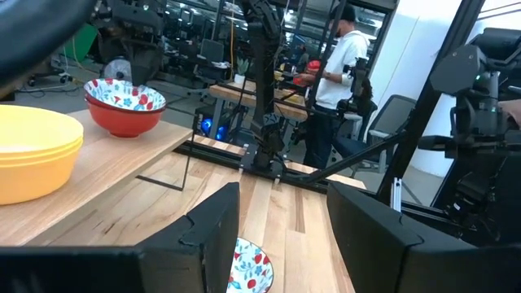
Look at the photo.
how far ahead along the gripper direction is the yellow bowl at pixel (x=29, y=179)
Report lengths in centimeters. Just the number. 10.6
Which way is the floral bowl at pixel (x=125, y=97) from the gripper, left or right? left
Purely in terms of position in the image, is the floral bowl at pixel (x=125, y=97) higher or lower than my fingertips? higher
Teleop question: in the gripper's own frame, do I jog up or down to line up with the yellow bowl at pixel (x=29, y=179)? down
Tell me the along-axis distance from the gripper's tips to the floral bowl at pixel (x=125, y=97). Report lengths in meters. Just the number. 0.359
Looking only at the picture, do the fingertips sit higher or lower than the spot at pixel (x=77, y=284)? higher
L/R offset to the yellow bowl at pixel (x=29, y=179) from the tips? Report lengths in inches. left: 8.3
